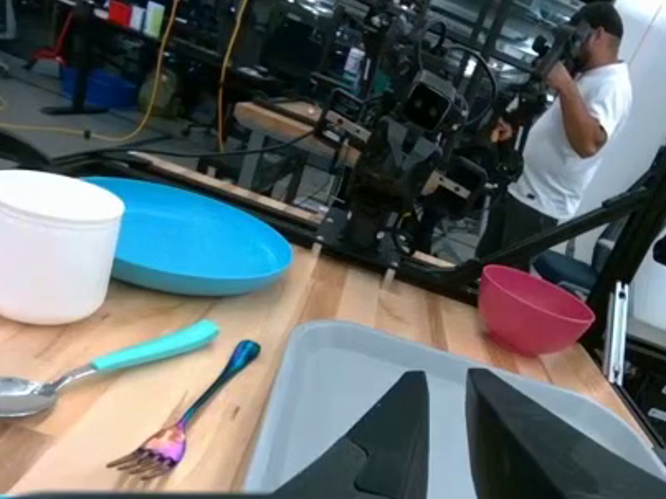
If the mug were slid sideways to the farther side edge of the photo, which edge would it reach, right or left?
right
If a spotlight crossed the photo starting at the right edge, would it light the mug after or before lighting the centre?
after
